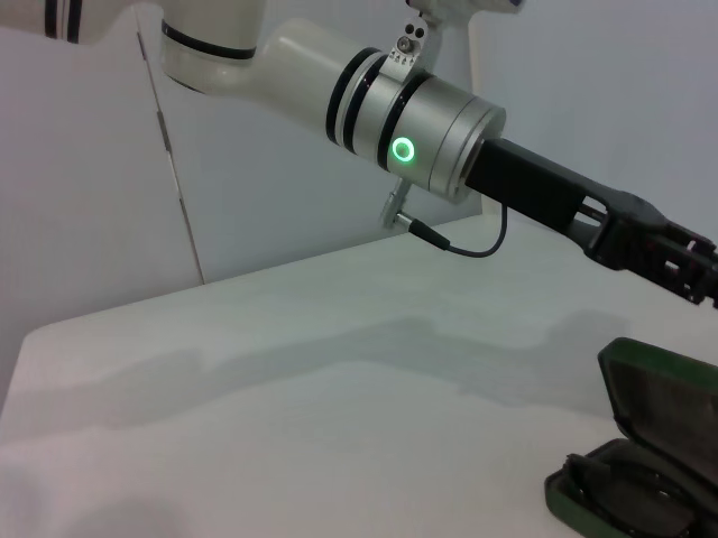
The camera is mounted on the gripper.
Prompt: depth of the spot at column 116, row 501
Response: 43.1 centimeters

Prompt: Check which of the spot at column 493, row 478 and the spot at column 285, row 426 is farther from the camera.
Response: the spot at column 285, row 426

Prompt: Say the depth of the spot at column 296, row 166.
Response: 76.9 centimeters

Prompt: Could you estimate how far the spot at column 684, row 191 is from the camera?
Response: 57.2 centimeters

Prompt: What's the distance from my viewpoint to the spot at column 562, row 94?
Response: 67.5 centimeters

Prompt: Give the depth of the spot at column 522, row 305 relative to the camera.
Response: 60.0 centimeters

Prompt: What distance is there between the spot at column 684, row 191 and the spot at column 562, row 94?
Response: 16.5 centimeters

